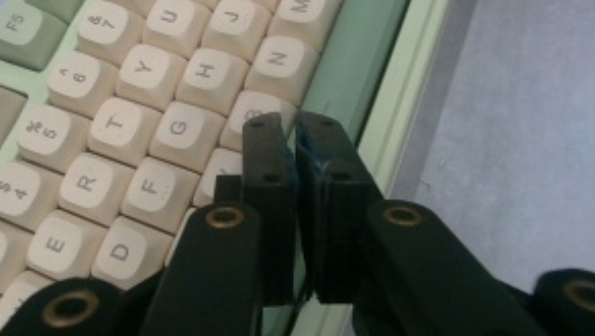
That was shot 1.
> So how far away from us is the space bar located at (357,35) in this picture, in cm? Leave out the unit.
12.8
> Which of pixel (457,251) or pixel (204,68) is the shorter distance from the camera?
pixel (457,251)
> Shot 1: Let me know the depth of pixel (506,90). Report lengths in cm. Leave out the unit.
14.7
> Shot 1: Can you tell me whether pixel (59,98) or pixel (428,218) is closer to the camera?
pixel (428,218)
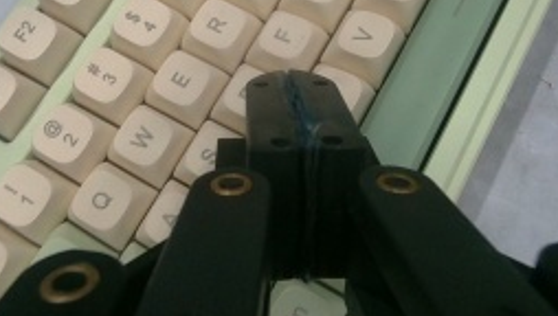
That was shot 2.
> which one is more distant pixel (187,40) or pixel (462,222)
pixel (187,40)
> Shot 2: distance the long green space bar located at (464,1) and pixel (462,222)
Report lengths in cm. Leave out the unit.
7.9
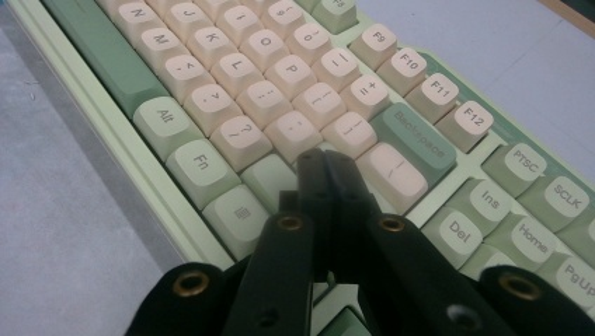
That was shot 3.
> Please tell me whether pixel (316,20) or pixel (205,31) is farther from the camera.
pixel (316,20)
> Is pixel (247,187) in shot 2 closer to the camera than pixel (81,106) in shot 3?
Yes.
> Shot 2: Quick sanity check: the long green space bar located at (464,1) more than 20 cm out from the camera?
No.
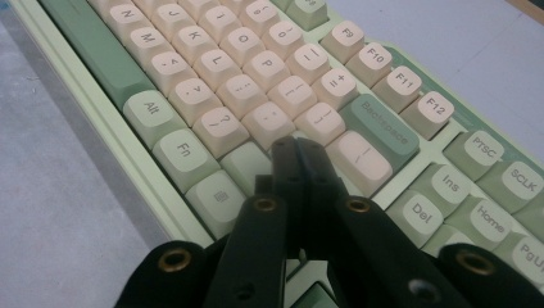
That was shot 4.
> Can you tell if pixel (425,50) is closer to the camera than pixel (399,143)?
No.
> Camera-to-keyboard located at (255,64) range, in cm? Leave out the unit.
13.1
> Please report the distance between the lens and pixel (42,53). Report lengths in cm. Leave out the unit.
13.2
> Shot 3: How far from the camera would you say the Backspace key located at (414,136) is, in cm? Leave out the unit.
12.3
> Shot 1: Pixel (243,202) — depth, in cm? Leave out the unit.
8.3
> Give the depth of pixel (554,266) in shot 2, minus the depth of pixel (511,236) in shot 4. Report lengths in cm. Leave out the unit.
-4.3
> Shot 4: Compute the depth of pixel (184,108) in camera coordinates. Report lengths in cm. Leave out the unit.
11.5
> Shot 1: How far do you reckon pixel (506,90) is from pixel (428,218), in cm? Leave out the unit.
8.7
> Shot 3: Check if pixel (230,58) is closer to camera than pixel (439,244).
No.
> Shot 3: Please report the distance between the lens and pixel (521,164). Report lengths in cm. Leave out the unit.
12.3
